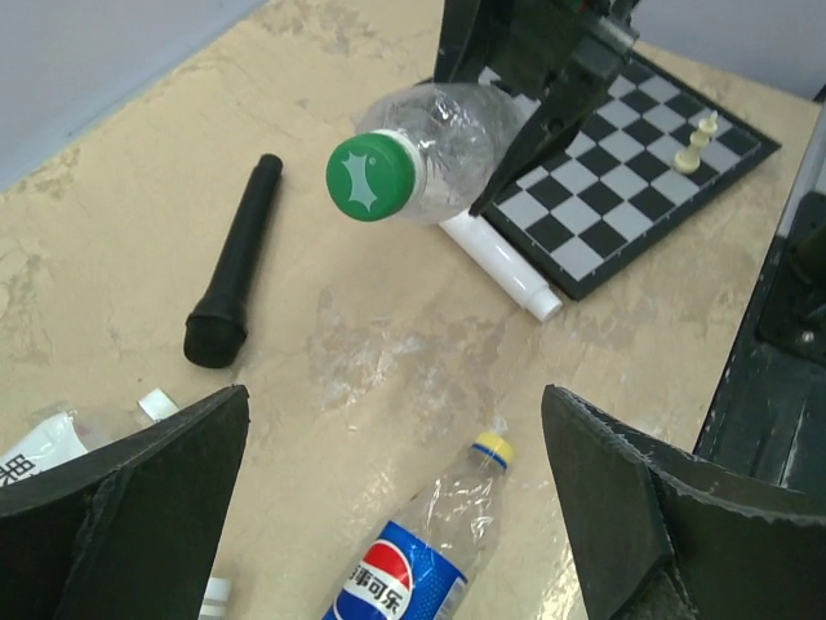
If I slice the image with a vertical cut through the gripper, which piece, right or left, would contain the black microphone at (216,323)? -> left
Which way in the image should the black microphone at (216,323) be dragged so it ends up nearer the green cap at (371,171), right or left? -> right
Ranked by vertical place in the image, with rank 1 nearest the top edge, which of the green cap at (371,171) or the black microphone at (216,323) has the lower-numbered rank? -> the green cap
